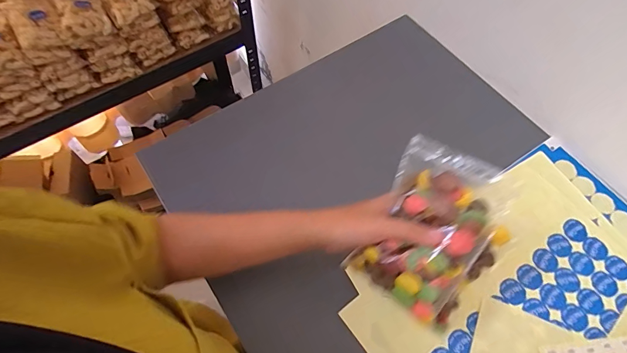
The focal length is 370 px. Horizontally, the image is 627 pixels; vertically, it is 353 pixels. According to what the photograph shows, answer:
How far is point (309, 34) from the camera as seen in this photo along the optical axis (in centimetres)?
111.3

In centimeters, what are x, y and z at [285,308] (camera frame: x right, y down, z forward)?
(-3.6, 17.1, 48.2)

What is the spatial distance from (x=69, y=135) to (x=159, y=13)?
784 mm

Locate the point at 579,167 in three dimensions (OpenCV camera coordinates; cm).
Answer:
(37.2, -1.2, 51.9)

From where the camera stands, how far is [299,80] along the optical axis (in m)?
0.675

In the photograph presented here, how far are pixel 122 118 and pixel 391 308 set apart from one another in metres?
1.370

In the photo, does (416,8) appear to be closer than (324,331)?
No

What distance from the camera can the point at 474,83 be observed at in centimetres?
76.0

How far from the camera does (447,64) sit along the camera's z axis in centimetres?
73.7

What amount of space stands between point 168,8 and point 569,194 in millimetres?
831

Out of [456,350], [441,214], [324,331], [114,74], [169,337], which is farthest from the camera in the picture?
[114,74]

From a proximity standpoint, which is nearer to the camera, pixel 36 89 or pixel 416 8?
pixel 36 89

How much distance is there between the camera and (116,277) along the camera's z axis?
0.273 metres

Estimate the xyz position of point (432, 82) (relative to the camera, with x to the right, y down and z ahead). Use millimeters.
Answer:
(246, -194, 765)

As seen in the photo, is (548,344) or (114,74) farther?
(114,74)

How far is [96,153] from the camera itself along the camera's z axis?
141.0 cm

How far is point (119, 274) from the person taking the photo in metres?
0.275

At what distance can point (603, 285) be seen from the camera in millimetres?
437

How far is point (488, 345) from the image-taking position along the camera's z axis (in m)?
0.402

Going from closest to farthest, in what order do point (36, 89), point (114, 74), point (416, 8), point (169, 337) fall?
1. point (169, 337)
2. point (36, 89)
3. point (114, 74)
4. point (416, 8)

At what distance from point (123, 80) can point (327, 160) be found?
1.641 feet

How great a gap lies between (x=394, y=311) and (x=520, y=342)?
0.454 ft

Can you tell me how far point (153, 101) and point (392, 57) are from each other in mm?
1068
